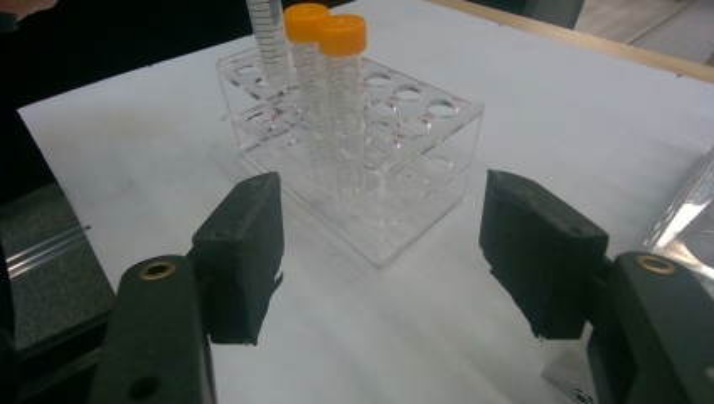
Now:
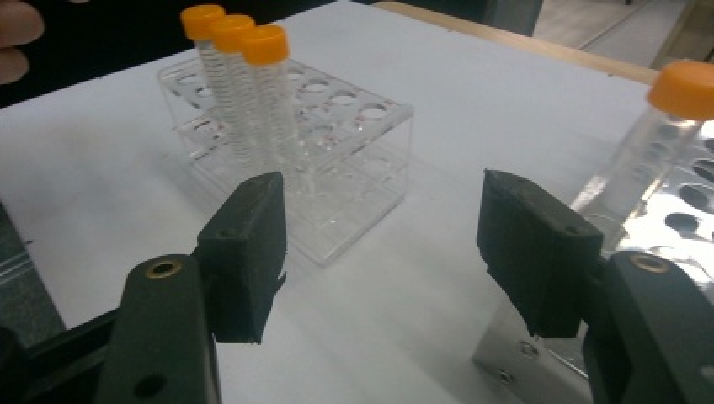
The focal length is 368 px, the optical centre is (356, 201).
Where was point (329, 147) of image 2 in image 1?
[398, 144]
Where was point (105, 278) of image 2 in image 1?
hidden
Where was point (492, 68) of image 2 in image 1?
[548, 65]
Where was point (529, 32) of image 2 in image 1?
[572, 27]
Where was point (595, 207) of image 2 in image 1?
[706, 223]
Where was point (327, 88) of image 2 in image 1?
[390, 82]
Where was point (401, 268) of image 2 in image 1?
[461, 273]
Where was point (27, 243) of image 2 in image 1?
[86, 228]
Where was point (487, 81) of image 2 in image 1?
[543, 79]
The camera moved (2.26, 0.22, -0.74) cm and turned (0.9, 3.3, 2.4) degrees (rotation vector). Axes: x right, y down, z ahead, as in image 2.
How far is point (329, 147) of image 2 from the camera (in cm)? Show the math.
Same point in image 1: (398, 144)
Lens distortion: small
Without the rotation = (398, 144) rotated by (-0.9, -3.3, -2.4) degrees = (374, 149)
Shift in x = 374 - 329 = 45 px
Pixels from centre = 374 - 356 = 18 px
Depth = (focal length * move right - pixels from centre * move ahead) / shift = (368 * 2.26 - 18 * (-0.74)) / 45 = (831.68 - (-13.32)) / 45 = 845 / 45 = 18.8 cm
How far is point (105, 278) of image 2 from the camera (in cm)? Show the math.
Same point in image 1: hidden, so can't triangulate
Depth ~ 21.5 cm
